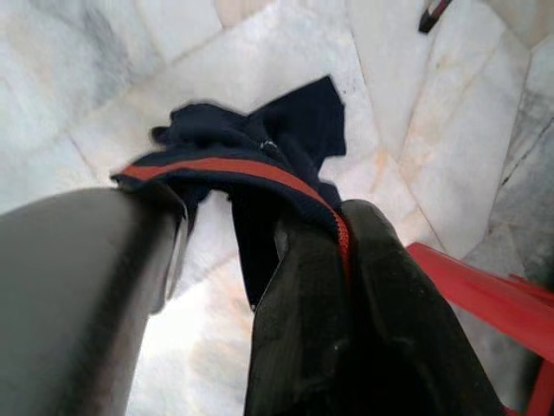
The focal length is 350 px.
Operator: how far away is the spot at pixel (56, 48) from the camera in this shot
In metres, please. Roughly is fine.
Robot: approx. 0.49 m
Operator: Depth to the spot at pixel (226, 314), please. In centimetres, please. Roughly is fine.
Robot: approx. 63 cm
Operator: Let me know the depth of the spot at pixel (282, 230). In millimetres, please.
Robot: approx. 75 mm
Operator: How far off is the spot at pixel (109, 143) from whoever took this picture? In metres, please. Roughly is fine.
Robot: approx. 0.53 m
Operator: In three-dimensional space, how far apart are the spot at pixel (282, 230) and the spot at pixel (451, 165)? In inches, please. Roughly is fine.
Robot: approx. 28 in
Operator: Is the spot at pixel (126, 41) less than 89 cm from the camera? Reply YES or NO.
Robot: YES
